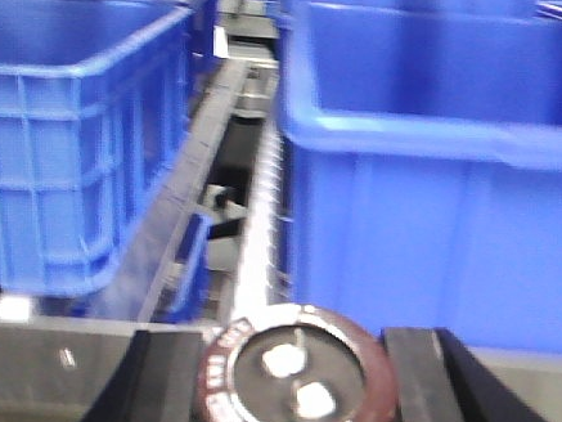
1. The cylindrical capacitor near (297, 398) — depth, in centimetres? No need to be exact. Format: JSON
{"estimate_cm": 9}
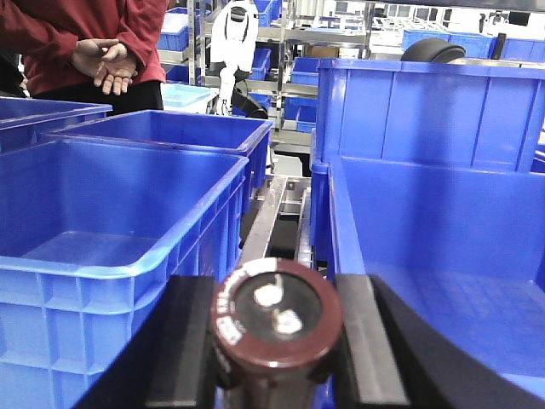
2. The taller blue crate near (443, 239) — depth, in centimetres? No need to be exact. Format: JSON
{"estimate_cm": 62}
